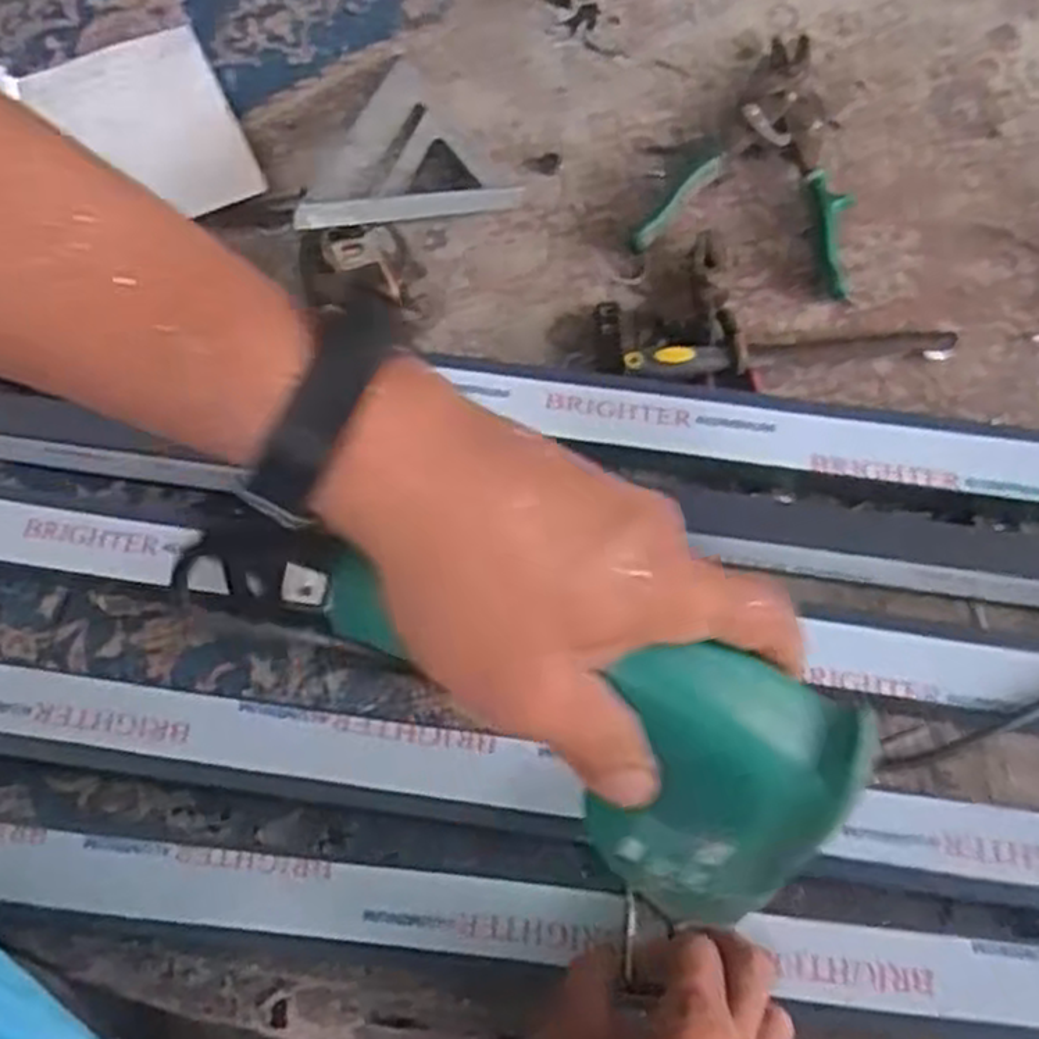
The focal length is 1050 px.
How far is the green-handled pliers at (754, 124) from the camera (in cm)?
76.3
